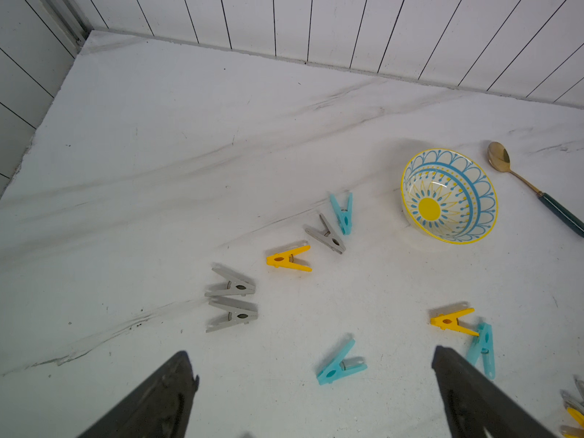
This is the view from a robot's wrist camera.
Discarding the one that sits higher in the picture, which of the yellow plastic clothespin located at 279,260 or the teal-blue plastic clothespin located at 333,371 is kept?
the teal-blue plastic clothespin
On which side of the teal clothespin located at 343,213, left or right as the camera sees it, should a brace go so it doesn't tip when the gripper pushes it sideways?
right
